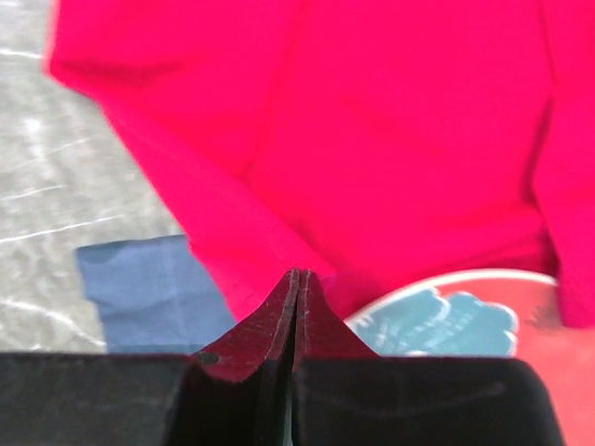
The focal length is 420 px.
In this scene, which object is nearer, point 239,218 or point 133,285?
point 239,218

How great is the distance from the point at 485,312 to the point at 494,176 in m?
0.07

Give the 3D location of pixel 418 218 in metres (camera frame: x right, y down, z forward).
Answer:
(0.060, -0.002, 0.209)

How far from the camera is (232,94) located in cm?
20.6

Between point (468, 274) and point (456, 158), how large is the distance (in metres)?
0.06

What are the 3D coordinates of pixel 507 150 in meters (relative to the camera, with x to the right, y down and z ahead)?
(0.102, -0.035, 0.201)

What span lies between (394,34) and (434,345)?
15.6 cm

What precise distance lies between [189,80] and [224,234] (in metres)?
0.08

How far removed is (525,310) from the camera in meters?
0.20

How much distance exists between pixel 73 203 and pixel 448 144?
0.658ft

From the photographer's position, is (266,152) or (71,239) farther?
(71,239)

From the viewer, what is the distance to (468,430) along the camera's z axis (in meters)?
0.03

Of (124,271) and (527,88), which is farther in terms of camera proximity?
(124,271)

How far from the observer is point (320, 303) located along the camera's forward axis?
0.11 m

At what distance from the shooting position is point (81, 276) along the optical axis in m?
0.23

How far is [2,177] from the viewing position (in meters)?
0.24

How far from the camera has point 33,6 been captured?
0.701 feet

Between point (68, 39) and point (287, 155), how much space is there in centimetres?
11.5

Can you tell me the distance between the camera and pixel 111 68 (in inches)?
8.15

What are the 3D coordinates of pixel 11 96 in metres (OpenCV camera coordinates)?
(-0.149, -0.066, 0.225)

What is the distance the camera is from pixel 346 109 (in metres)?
0.21
